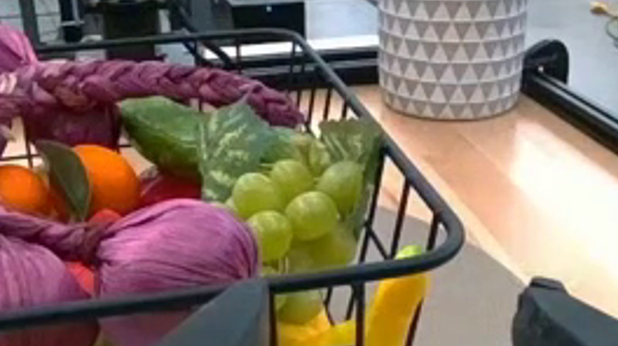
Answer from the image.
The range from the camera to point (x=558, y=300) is 94 millimeters.
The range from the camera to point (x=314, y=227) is 265 millimeters.
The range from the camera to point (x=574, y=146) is 627 millimeters.
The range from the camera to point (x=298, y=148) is 307 millimeters.
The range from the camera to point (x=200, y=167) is 328 millimeters.
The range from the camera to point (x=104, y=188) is 335 millimeters.
